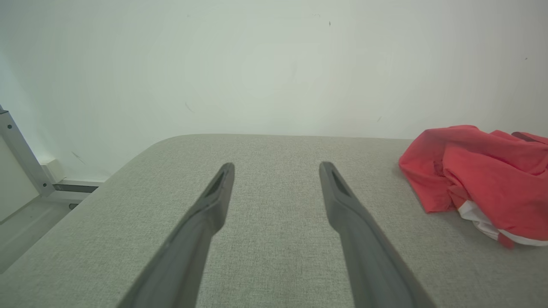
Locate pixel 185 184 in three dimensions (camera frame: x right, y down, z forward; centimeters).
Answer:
(-13.9, 3.4, 32.6)

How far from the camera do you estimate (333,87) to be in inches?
23.73

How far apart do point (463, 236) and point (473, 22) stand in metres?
0.605

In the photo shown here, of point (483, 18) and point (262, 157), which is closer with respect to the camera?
point (262, 157)

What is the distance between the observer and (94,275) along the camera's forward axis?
8.15 inches

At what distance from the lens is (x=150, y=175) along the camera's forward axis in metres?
0.356

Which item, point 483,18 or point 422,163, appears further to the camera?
point 483,18

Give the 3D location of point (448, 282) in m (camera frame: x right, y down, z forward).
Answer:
(0.171, 0.117, 0.197)

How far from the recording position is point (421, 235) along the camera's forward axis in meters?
0.238

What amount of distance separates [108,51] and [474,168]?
0.859 meters

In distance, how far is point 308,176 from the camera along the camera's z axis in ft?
1.084

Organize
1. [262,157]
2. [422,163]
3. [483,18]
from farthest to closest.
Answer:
[483,18] > [262,157] > [422,163]

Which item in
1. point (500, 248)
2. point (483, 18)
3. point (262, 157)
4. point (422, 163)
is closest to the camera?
point (500, 248)

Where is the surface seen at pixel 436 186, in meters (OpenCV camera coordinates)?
(0.225, 0.032, 0.285)

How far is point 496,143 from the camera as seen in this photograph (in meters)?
0.235

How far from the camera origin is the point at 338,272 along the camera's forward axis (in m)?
0.206

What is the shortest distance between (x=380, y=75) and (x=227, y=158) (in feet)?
1.613

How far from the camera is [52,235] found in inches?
10.13

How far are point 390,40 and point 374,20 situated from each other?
0.067m

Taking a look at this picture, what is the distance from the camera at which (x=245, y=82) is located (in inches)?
23.89

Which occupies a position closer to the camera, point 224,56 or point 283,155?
point 283,155

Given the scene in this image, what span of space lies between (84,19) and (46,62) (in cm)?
21.0

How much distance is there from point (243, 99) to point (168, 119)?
0.258 meters
